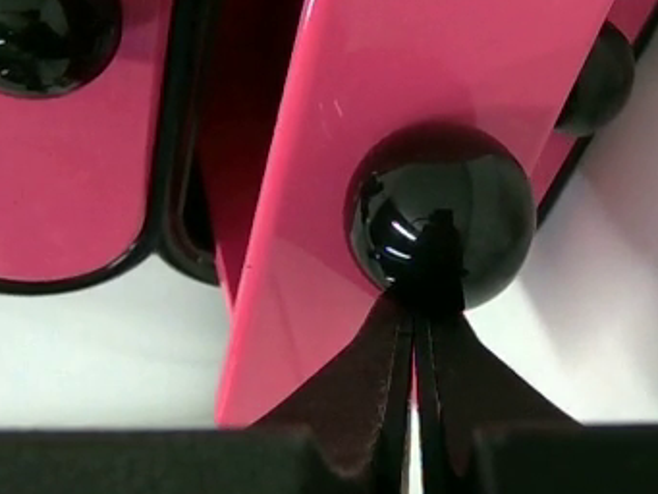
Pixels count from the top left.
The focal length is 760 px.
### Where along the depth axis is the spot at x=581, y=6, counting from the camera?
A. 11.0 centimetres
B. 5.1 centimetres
A. 11.0 centimetres

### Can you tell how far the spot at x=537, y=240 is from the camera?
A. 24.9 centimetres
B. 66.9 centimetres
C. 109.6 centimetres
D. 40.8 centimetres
A. 24.9 centimetres

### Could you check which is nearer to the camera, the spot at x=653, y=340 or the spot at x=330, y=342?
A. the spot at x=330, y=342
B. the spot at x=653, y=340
A. the spot at x=330, y=342

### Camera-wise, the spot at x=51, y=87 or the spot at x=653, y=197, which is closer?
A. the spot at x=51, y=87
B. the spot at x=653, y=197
A. the spot at x=51, y=87

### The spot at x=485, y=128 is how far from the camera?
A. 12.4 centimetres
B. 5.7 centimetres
A. 12.4 centimetres

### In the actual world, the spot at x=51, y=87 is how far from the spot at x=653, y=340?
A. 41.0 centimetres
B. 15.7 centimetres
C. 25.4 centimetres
B. 15.7 centimetres

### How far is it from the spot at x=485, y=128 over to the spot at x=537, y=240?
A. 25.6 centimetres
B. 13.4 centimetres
B. 13.4 centimetres

